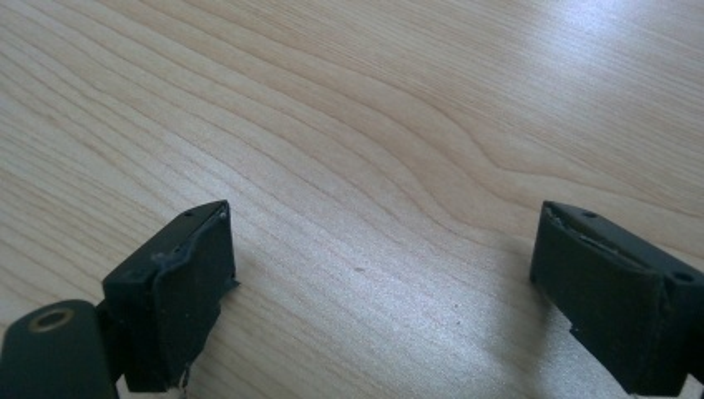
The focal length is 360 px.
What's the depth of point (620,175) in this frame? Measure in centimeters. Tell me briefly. The distance from the camera to point (620,175) is 12.0 centimeters.
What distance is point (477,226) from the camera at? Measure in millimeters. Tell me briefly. From the viewpoint of this photo, point (477,226) is 110 millimeters away.
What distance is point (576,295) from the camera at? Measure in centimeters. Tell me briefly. Along the camera's viewing axis, point (576,295) is 7.4 centimeters out.
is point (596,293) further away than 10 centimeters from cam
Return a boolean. False
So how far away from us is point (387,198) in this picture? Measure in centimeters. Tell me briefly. The estimated depth of point (387,198) from the camera is 11.4 centimeters.
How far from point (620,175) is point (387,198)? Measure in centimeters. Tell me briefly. Measured in 3D, the distance from point (387,198) to point (620,175) is 7.9 centimeters.
